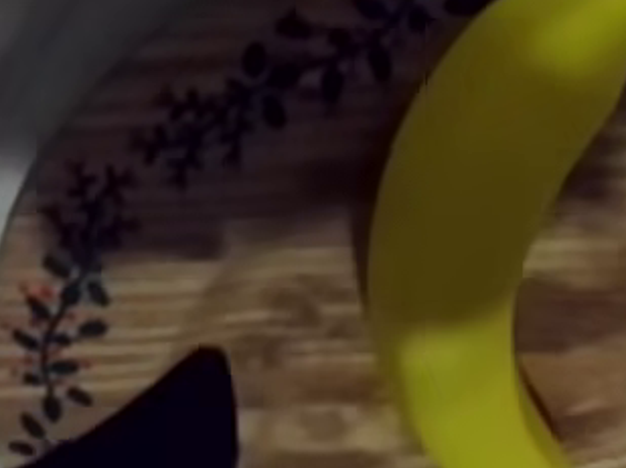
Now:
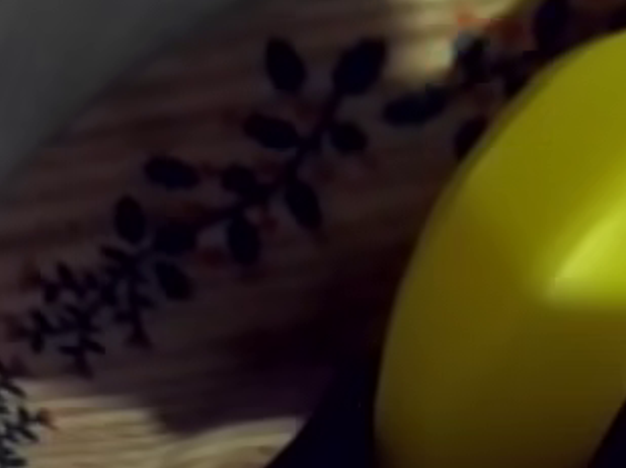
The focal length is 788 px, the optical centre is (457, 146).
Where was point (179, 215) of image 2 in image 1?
[290, 60]
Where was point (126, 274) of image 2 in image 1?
[239, 102]
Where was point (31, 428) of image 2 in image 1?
[119, 234]
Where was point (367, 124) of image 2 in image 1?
[432, 10]
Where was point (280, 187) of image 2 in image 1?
[366, 47]
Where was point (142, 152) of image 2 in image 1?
[277, 10]
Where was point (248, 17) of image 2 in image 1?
out of view
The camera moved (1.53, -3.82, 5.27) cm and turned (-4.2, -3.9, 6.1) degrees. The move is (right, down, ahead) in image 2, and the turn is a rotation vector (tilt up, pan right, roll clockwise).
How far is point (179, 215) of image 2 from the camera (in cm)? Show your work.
Same point in image 1: (290, 60)
Lens distortion: too large to triangulate
Depth by eye ≈ 11.4 cm
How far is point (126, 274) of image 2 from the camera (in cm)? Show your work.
Same point in image 1: (239, 102)
Lens distortion: too large to triangulate
Depth by eye ≈ 11.7 cm
